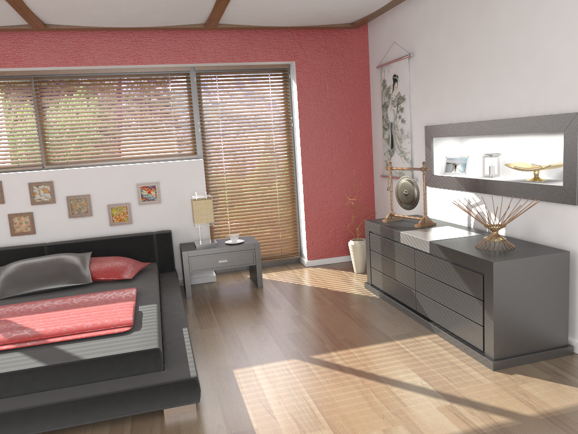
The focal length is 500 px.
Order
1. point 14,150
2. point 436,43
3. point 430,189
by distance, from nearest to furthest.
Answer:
point 436,43 → point 430,189 → point 14,150

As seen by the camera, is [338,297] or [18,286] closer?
[18,286]

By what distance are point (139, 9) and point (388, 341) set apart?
2890 millimetres

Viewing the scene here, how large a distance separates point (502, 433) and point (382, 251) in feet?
6.41

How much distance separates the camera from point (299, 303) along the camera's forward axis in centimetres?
411

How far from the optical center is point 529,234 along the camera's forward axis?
3193 mm

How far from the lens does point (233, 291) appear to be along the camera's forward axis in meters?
4.57

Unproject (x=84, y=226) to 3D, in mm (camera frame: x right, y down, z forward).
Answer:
(-1865, 85, 4575)

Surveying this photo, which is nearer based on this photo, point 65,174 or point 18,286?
point 18,286

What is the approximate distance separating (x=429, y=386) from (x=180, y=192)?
2.99 m

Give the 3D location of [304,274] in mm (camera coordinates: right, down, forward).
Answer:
(155, 571, 4992)

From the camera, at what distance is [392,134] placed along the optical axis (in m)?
4.82

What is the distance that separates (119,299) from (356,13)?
117 inches

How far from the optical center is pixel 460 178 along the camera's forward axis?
381 centimetres

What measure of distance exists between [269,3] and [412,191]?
5.89 ft

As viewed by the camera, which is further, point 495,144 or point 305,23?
point 305,23

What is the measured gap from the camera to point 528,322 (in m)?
2.80

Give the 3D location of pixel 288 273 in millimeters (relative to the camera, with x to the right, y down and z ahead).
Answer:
(-3, 573, 5054)

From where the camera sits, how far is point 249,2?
372 centimetres

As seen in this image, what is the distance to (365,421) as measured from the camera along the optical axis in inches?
92.2

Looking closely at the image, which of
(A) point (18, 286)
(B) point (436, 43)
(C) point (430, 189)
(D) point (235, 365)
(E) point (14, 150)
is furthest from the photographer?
(E) point (14, 150)

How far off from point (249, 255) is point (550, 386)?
268 centimetres

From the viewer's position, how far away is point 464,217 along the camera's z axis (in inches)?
151
